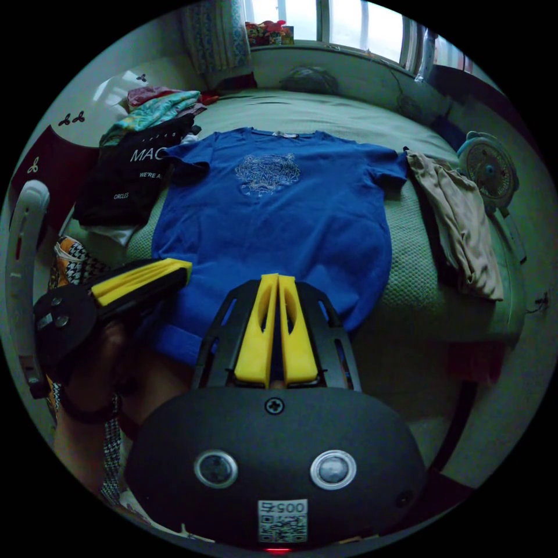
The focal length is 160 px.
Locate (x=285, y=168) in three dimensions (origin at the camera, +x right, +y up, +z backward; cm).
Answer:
(1.1, 25.9, -31.6)

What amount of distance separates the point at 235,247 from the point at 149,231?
25.1cm

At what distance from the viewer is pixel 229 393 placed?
0.157ft

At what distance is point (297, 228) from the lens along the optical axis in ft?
0.903

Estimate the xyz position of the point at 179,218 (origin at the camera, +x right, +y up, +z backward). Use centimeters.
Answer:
(-22.6, 14.4, -30.5)

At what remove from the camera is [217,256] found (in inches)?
10.83

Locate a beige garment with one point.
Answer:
(461, 227)

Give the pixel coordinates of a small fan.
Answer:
[489,168]

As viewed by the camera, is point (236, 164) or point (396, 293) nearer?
point (396, 293)

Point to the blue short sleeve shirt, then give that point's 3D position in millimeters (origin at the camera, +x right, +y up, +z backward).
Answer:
(273, 214), at (-14, 126, -284)

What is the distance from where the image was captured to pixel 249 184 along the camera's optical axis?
0.309 metres

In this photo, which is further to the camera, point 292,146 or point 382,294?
point 292,146

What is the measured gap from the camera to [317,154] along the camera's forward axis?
0.322 meters

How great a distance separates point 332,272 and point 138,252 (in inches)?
17.43

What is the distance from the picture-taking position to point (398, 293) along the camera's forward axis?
0.778ft

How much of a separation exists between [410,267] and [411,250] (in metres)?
0.038

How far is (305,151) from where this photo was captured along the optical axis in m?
0.330

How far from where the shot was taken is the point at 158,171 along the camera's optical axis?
0.306m

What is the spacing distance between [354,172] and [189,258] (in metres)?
0.405

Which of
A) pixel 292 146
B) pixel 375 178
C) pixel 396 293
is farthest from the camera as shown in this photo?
pixel 292 146
